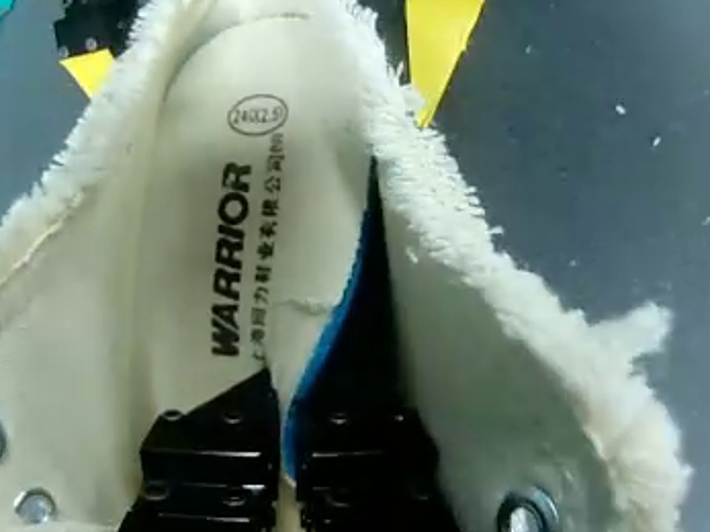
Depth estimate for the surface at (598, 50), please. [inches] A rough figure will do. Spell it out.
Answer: five inches
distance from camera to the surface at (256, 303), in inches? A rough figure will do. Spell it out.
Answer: four inches
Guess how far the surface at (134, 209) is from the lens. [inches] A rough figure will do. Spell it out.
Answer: three inches
